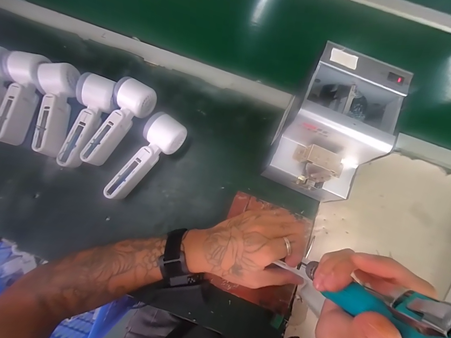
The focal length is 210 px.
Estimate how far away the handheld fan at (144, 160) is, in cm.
36.1
